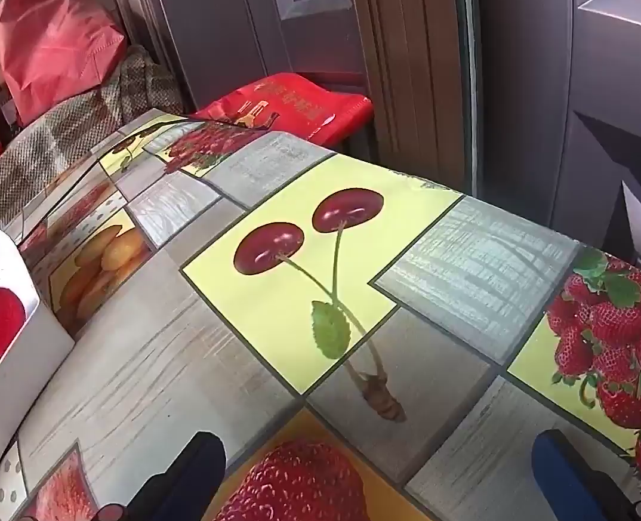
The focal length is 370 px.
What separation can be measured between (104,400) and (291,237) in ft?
0.431

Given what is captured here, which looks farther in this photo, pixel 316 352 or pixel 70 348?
pixel 70 348

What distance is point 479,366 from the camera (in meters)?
0.116

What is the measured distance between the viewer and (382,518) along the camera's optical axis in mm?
91

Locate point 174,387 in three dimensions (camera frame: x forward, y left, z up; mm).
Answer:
(148, 67, -53)

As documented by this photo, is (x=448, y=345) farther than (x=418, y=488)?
Yes

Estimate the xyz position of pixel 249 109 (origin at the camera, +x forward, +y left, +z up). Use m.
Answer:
(0.667, 0.144, 0.296)

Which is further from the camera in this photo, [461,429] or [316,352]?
[316,352]

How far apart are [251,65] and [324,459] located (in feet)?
2.697

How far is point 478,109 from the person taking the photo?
288mm

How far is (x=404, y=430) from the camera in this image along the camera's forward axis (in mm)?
109

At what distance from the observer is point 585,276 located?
0.402 ft

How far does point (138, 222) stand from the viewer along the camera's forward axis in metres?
0.274

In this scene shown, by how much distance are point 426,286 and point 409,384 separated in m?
0.044

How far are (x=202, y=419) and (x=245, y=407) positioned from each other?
0.020m

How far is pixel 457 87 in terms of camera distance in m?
0.275

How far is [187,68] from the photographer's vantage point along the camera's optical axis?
2.165 feet
